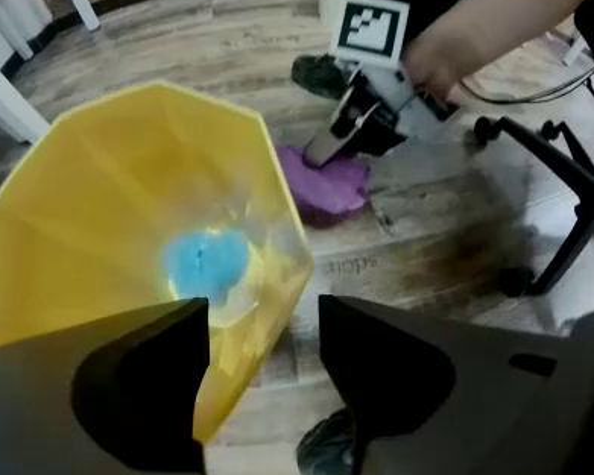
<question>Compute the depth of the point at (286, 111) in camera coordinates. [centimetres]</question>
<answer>Close to 48 cm.</answer>
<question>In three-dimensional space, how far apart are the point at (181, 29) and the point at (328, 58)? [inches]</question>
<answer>That's roughly 25 in.</answer>
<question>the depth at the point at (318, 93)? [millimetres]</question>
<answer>Approximately 489 mm.</answer>
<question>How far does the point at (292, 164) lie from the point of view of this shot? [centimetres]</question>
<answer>The camera is 27 cm from the point at (292, 164).</answer>
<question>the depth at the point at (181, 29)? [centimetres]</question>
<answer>About 56 cm.</answer>
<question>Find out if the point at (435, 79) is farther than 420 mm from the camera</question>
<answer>No</answer>
